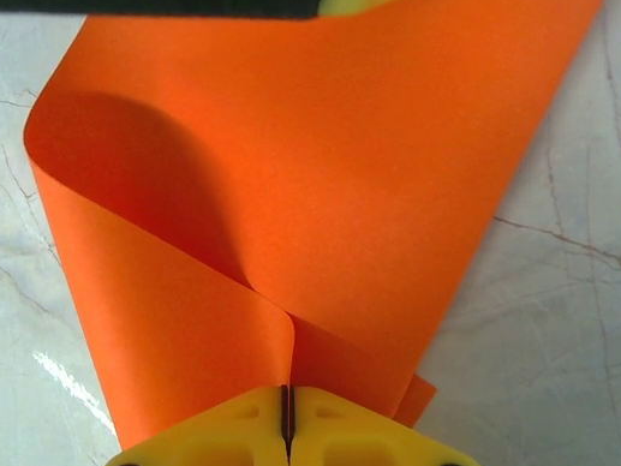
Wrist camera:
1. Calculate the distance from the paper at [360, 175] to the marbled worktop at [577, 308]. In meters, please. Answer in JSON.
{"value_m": 0.040}
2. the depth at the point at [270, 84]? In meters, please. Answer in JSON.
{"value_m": 0.089}
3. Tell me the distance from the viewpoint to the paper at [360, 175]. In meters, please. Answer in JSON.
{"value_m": 0.084}
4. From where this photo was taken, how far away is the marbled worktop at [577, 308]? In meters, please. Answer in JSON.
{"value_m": 0.076}
